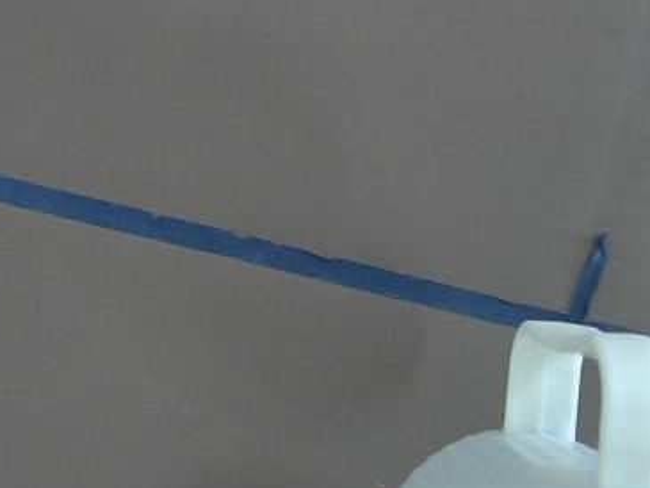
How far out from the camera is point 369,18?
0.320 m

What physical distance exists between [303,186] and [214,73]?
0.179 feet

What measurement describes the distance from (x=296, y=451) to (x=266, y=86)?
0.139 m

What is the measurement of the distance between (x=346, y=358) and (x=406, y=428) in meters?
0.035

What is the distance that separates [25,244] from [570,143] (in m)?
0.211

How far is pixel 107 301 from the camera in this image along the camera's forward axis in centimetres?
31.3

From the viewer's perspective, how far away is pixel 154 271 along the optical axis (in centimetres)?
31.4

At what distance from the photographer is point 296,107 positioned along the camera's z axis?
1.044 ft

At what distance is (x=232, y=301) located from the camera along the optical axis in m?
0.314

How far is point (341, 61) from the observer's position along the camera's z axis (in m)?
0.319

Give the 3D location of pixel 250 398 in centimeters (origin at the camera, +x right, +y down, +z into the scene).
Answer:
(-2.8, 5.8, 31.3)

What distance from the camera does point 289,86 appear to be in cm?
31.8

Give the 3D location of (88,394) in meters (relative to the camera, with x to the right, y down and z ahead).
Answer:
(-0.089, 0.057, 0.312)

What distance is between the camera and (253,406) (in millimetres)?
313

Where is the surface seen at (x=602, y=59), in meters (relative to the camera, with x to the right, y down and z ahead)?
(0.108, -0.072, 0.322)

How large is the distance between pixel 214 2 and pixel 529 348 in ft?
0.586

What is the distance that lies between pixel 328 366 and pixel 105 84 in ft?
0.446

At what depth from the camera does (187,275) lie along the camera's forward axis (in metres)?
0.314
